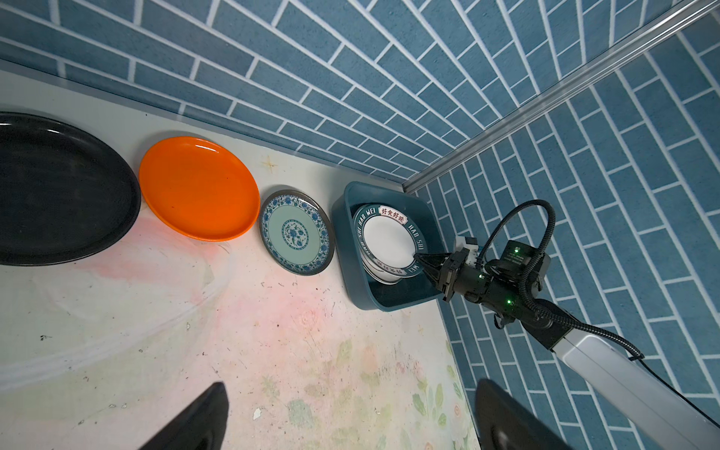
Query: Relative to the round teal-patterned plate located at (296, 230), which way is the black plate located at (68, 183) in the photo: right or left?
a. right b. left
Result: b.
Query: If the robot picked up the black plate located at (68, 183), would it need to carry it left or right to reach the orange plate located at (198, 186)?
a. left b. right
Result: b.
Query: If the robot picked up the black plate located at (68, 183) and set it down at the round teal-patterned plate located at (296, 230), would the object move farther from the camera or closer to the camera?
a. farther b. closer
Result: a.
